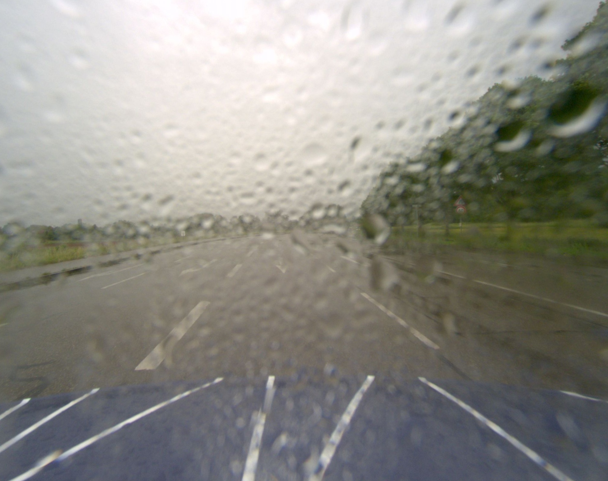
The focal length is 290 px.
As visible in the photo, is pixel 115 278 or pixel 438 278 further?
pixel 115 278

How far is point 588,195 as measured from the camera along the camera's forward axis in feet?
266

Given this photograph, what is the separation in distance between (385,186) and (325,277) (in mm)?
44602

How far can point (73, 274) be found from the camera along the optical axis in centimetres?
1089

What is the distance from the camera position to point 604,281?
9.10 metres

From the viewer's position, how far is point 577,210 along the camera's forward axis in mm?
82707

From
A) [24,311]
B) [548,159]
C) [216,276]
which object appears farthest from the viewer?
[548,159]

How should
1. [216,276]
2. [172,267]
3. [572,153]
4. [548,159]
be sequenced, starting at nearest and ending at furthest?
[216,276] → [172,267] → [572,153] → [548,159]

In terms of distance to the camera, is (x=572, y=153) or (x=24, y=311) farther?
(x=572, y=153)

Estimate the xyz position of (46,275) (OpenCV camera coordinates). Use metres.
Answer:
(-9.32, 1.26, 9.67)

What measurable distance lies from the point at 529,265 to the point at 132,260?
60.5 ft

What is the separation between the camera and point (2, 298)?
7.41m

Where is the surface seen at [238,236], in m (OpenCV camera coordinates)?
(-11.08, -0.71, 47.50)

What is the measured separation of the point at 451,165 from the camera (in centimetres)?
2398

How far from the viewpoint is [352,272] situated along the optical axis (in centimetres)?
1044

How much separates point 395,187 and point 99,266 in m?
38.4

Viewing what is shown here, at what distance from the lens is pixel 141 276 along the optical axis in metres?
10.4

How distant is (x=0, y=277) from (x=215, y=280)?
26.3 ft

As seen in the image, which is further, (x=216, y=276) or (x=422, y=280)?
(x=216, y=276)

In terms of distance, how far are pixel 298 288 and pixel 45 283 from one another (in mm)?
8991

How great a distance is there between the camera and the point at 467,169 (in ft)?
77.4

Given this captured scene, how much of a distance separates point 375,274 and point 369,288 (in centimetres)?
221

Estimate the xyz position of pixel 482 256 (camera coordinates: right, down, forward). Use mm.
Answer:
(10076, 891, 18206)
